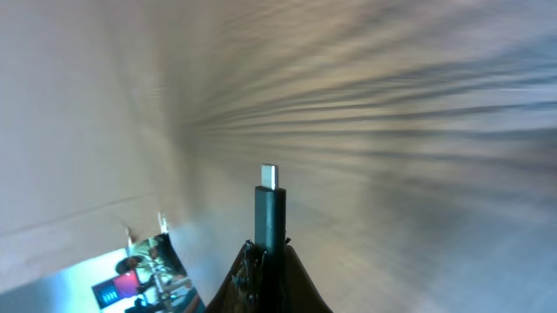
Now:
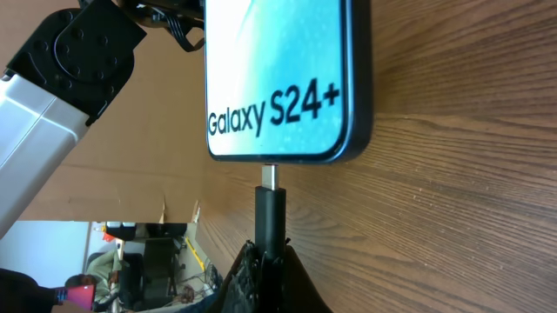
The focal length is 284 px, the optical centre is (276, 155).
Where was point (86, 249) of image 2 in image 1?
hidden
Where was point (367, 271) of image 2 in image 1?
out of view
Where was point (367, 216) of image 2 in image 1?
hidden
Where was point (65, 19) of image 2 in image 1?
moved
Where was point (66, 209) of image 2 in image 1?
[29, 270]
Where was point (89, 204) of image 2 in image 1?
[50, 257]
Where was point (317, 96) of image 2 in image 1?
out of view
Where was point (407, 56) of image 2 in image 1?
[214, 105]
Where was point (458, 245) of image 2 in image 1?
out of view
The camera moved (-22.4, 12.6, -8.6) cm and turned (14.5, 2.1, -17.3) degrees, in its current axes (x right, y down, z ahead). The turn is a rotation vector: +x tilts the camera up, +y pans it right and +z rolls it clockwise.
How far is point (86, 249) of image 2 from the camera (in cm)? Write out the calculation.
Match in image 1: hidden, so can't triangulate
Estimated depth: about 345.6 cm
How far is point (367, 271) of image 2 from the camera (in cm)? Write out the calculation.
Match in image 1: out of view, so can't triangulate
Estimated depth: about 36.1 cm
